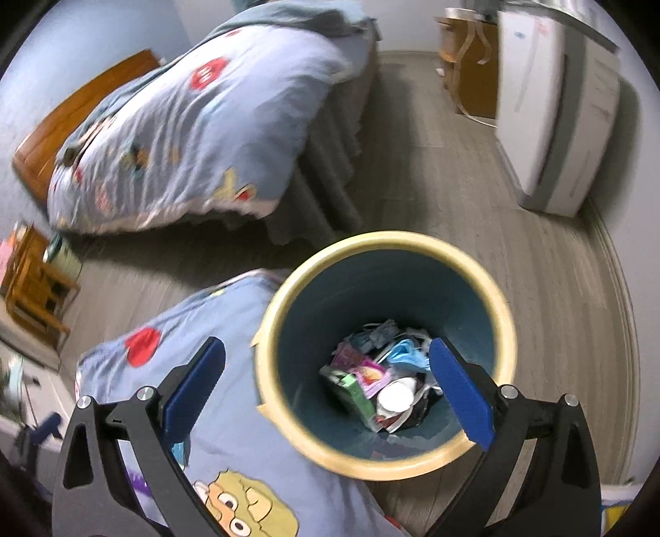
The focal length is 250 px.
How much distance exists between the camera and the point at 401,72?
143.9 centimetres

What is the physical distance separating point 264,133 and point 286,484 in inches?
14.73

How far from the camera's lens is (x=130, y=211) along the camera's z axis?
1.879 feet

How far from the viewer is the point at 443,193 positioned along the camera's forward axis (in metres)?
0.663

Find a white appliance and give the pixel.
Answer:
(553, 111)

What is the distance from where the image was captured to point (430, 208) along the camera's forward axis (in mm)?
643

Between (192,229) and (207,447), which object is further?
(192,229)

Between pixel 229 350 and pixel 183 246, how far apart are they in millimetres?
667

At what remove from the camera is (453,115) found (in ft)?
3.019

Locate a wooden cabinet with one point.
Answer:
(474, 70)

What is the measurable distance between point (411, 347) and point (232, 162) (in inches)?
13.62

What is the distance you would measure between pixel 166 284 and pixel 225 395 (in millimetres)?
632

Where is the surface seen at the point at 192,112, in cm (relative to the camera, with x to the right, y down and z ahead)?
(-21.0, -24.8, 30.1)

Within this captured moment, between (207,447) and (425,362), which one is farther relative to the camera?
(425,362)

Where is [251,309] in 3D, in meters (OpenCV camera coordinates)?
(-0.095, 0.048, 0.309)

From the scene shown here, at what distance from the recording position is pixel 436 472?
1.040 ft

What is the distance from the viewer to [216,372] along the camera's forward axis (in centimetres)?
9.7

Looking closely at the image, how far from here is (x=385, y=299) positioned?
0.370 metres

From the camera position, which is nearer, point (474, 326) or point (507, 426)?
point (507, 426)
